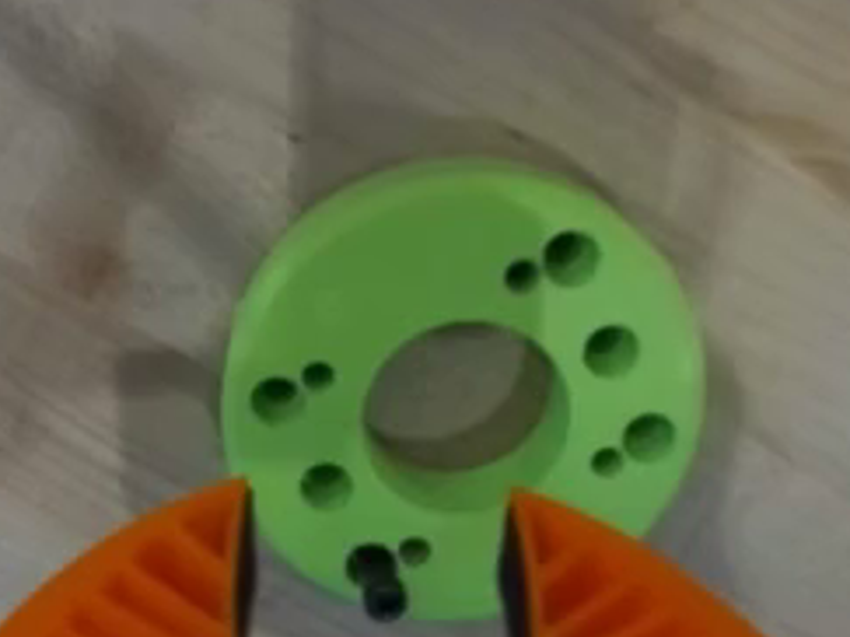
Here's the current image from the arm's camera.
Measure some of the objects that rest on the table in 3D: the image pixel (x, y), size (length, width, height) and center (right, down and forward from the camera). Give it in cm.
1. green plastic ring: [407, 250]; [8.6, 8.3, 2.1]; [0.5, 1.1, 24.5] cm

